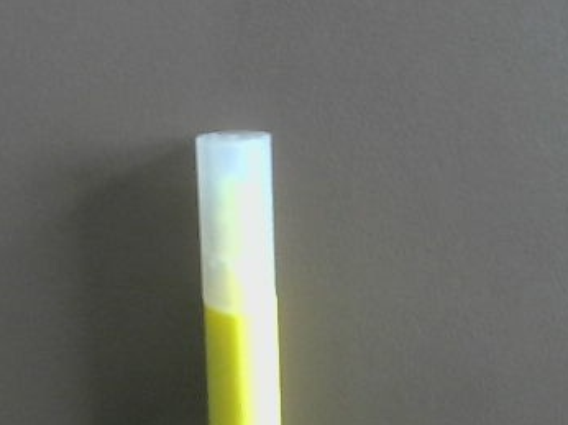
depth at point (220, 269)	15.8 centimetres.
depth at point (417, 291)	17.2 centimetres.
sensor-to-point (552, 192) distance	16.8 centimetres.
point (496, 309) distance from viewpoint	17.3 centimetres.
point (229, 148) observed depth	15.4 centimetres.
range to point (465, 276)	17.1 centimetres.
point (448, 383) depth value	17.7 centimetres.
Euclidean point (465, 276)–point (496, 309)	1.0 centimetres.
